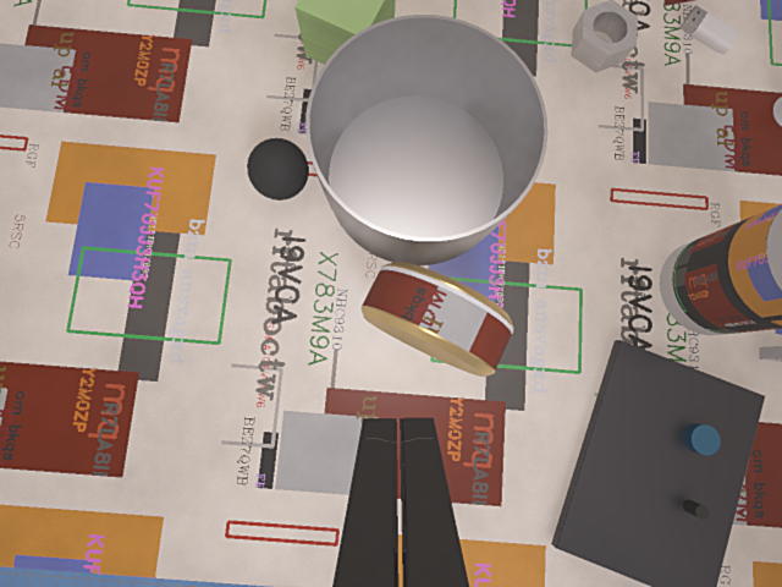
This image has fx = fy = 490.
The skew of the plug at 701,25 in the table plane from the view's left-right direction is 35 degrees.
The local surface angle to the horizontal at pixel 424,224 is 0 degrees.
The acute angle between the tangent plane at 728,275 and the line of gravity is 0 degrees.
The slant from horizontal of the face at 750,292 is 90 degrees.
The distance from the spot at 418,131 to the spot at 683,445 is 11 inches.
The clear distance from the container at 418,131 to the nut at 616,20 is 3 inches.
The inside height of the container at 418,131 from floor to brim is 3 inches.
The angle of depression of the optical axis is 81 degrees.
